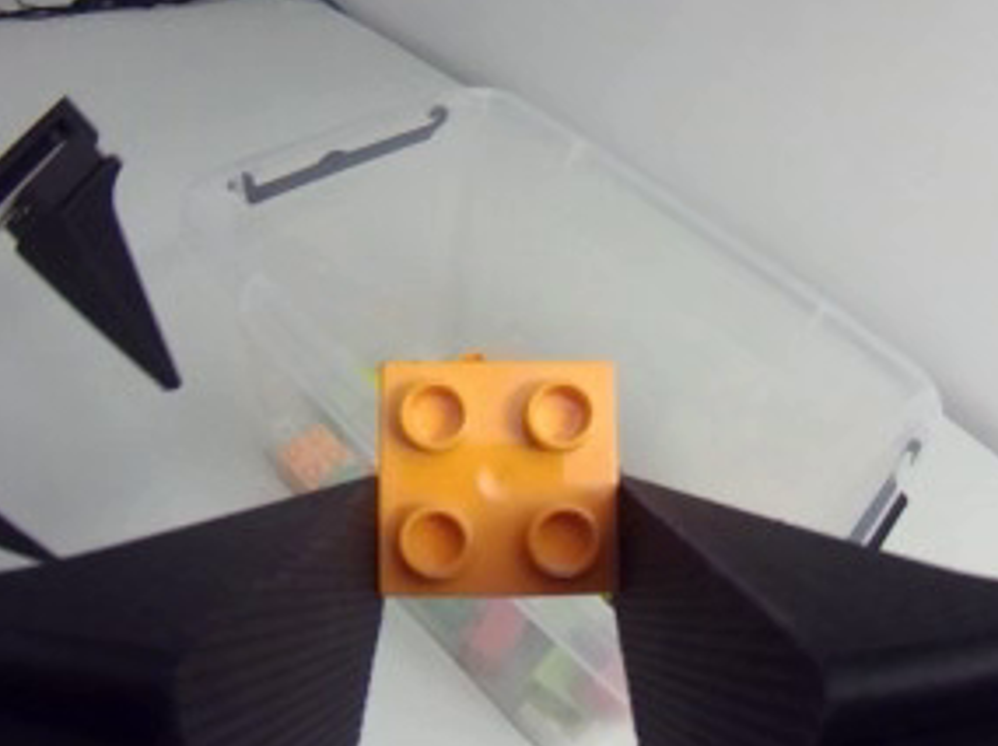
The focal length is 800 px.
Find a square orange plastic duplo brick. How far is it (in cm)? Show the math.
Location: (499, 443)
Edges: (379, 478), (618, 478)
Size in pixels = 618 - 379 = 239 px
True size: about 3.0 cm
Depth = focal length * true size / size in pixels = 800 * 3.0 / 239 = 10.0 cm
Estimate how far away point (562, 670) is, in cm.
26.2
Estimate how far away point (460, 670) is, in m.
0.353
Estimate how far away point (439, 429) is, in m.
0.097
